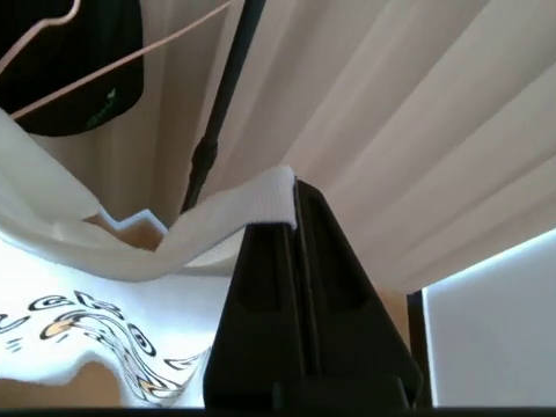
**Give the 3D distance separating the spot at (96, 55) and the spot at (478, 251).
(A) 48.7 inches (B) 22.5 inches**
A

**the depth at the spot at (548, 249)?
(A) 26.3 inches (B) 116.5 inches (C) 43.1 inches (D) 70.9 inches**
C

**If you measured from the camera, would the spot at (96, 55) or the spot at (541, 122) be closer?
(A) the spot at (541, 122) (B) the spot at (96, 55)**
B

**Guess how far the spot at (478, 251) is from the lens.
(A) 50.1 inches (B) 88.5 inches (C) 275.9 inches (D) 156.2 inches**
A

